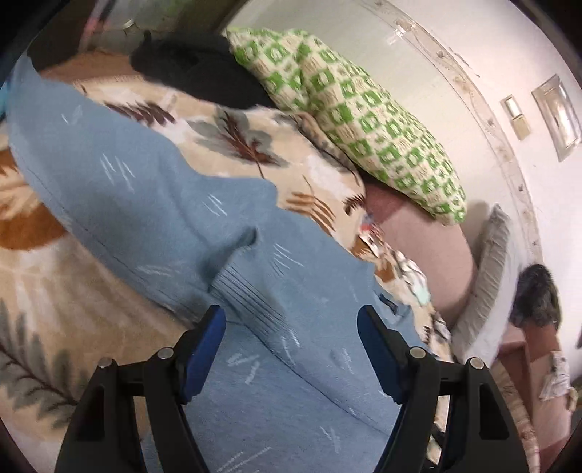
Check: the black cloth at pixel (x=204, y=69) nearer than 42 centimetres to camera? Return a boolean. true
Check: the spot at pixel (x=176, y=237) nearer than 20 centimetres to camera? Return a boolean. true
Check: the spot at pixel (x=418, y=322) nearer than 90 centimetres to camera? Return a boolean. true
